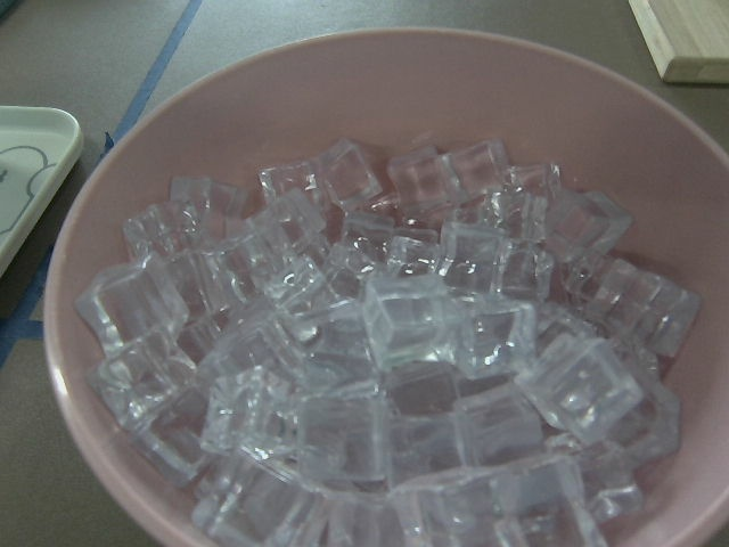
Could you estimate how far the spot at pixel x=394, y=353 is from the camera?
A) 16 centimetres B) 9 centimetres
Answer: A) 16 centimetres
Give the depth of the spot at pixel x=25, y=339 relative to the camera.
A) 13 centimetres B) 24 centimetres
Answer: B) 24 centimetres
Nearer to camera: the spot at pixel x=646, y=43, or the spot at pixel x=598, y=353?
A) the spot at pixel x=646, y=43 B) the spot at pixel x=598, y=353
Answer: B) the spot at pixel x=598, y=353
